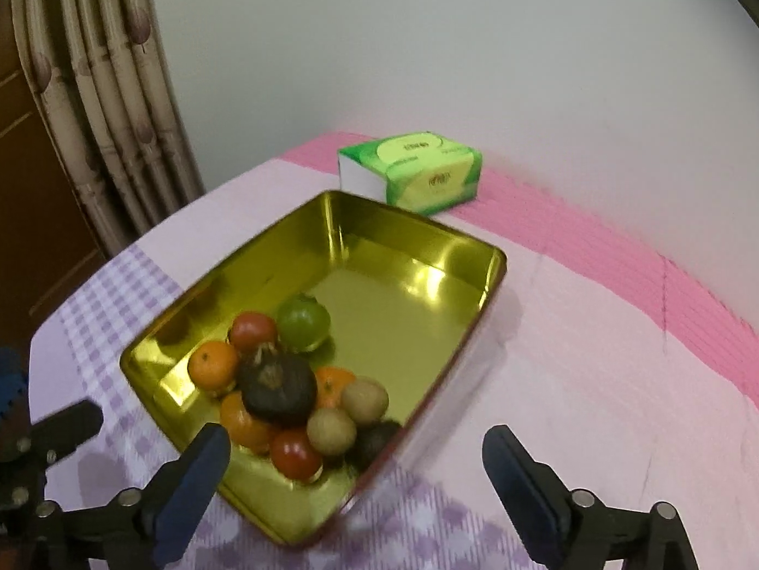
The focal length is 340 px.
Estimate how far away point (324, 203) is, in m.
0.29
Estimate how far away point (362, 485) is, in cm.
13.7
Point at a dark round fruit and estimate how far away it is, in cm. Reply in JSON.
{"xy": [276, 383], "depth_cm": 16.8}
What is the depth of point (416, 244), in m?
0.28
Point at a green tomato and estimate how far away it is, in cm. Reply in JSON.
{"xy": [303, 321], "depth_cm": 22.1}
